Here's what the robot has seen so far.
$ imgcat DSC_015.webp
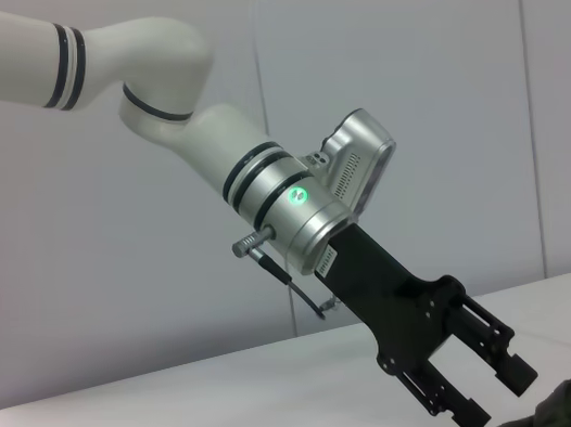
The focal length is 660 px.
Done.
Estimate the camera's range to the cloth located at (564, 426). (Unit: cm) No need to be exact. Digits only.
46

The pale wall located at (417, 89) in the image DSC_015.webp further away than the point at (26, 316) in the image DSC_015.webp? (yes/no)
Yes

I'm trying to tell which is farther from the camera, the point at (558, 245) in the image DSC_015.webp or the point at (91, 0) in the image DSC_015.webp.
point at (558, 245) in the image DSC_015.webp

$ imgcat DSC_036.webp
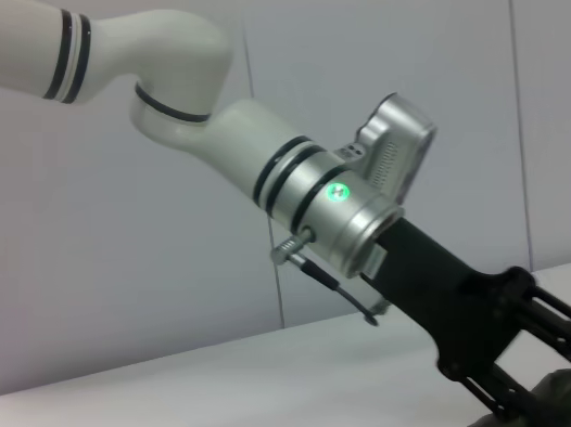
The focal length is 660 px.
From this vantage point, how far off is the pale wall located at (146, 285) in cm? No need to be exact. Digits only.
86

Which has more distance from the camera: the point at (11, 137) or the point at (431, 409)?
point at (11, 137)

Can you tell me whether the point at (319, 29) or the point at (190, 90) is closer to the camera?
point at (190, 90)

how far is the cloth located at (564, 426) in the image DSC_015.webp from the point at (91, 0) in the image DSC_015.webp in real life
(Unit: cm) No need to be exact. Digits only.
69

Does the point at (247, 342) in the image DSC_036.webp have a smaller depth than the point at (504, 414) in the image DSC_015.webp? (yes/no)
No

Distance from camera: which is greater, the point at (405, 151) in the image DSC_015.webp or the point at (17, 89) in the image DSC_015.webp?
point at (405, 151) in the image DSC_015.webp

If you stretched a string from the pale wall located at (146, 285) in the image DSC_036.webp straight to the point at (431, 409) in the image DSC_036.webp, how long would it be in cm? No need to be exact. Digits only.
43

